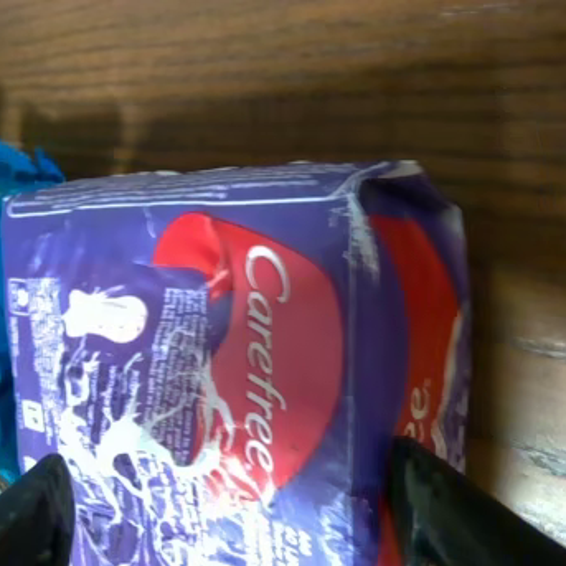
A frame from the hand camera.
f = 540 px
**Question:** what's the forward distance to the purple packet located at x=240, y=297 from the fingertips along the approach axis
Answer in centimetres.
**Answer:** 1.5 centimetres from the fingertips.

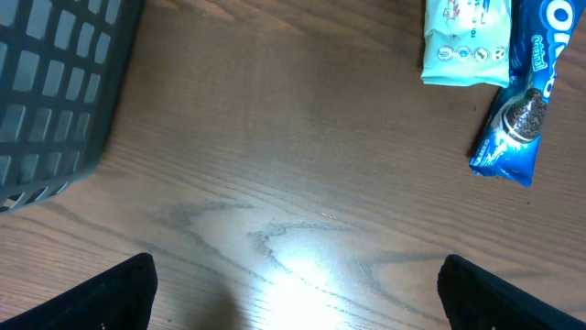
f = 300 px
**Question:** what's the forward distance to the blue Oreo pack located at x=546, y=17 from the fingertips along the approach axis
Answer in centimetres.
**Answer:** 20.3 centimetres from the fingertips.

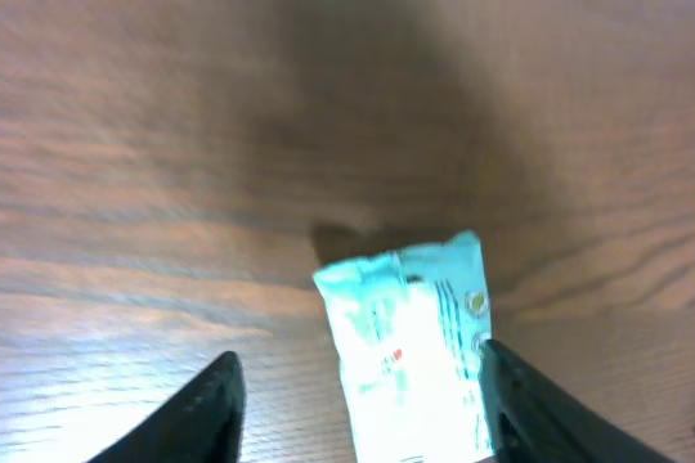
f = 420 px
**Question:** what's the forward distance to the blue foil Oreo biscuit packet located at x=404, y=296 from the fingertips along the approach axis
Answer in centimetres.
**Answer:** 6.9 centimetres from the fingertips.

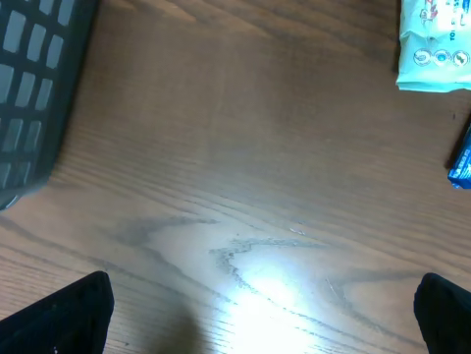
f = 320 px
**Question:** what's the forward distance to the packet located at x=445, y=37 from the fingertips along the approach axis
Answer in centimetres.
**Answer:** 21.2 centimetres from the fingertips.

